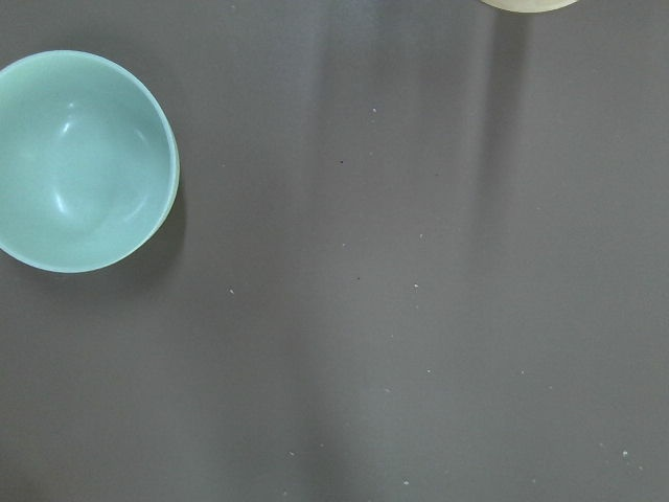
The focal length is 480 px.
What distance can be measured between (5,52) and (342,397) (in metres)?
0.35

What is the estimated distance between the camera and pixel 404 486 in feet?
1.20

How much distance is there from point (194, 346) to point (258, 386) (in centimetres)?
5.6

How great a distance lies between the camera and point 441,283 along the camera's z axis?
35.6cm

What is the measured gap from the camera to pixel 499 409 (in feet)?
1.19

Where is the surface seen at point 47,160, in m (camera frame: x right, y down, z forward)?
(-0.205, -0.063, 0.342)

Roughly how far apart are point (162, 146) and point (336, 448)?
254mm

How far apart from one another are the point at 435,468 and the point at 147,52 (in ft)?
1.22

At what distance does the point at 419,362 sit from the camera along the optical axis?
1.179 ft

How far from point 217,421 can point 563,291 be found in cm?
27.5

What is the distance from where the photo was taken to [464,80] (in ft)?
1.14

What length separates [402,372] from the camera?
1.181 ft

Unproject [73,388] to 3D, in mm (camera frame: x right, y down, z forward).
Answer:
(-195, 104, 359)

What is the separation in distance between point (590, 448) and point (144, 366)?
340 millimetres

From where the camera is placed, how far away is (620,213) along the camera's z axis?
0.35 meters

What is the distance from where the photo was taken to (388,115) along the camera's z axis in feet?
1.15

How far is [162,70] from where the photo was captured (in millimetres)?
348

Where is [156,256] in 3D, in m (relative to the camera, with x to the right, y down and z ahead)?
(-0.132, 0.005, 0.355)
